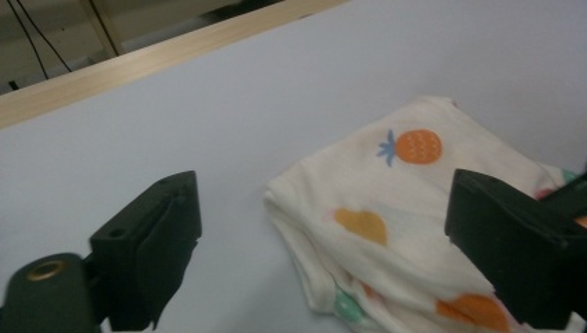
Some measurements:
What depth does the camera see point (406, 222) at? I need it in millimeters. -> 138 mm
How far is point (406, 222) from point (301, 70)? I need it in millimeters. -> 175 mm
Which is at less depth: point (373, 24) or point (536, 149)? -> point (536, 149)
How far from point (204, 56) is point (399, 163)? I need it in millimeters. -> 210 mm
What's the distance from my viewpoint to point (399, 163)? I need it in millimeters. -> 175 mm
